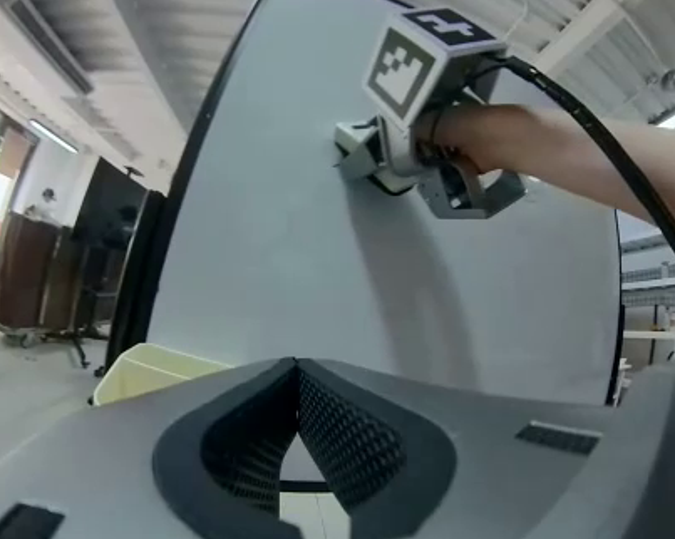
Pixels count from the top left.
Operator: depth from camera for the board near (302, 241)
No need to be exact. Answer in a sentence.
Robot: In this image, the depth of the board near (302, 241) is roughly 0.29m.
